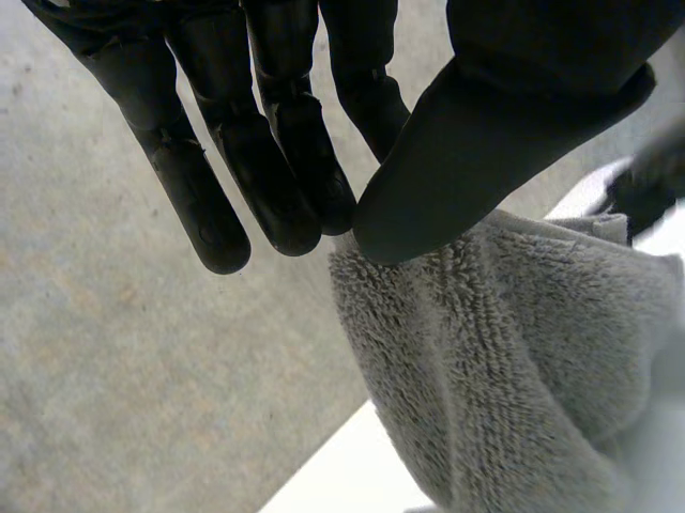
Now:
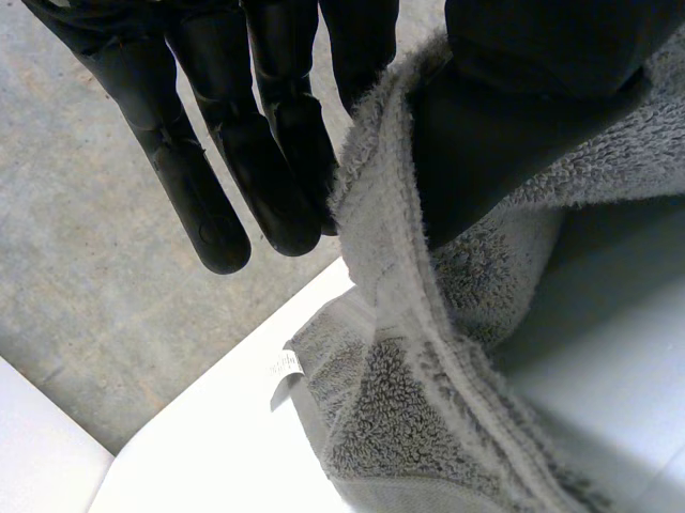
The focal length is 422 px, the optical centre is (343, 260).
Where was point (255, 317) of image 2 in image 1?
[266, 491]
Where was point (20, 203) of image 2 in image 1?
[66, 406]
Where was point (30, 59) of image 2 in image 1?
[85, 286]
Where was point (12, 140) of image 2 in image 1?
[64, 353]
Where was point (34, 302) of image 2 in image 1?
[70, 496]
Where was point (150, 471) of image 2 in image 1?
out of view
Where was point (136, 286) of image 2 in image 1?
[161, 472]
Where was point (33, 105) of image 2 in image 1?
[84, 322]
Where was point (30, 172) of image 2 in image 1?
[77, 378]
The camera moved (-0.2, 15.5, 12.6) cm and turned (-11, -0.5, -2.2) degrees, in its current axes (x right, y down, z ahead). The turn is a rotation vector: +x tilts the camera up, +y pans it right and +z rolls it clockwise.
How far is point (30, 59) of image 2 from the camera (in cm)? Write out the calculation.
Match in image 1: (85, 286)
Lens distortion: small
With the camera's turn undone = (85, 286) rotated by (11, 0.5, 2.2) degrees = (89, 195)
Parallax in y = 195 - 59 = 136 px
Pixels from centre = 195 - 260 = -65 px
Depth = (focal length * move down - pixels from centre * move ahead) / parallax = (422 * 15.5 - (-65) * 12.6) / 136 = (6541 - (-819)) / 136 = 7360 / 136 = 54.1 cm
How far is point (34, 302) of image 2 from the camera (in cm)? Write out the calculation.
Match in image 1: (70, 496)
Lens distortion: small
With the camera's turn undone = (70, 496) rotated by (11, 0.5, 2.2) degrees = (90, 389)
Parallax in y = 389 - 302 = 87 px
Pixels from centre = 389 - 260 = 129 px
Depth = (focal length * move down - pixels from centre * move ahead) / parallax = (422 * 15.5 - 129 * 12.6) / 87 = (6541 - 1625.4) / 87 = 4915.6 / 87 = 56.5 cm
